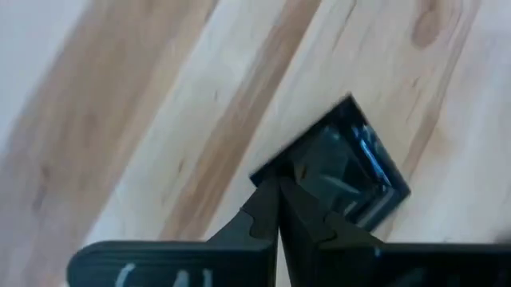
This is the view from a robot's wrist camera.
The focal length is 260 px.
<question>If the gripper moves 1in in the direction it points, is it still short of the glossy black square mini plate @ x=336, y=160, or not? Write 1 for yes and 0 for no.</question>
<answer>0</answer>
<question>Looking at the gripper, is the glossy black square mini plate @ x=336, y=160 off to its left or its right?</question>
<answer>right</answer>
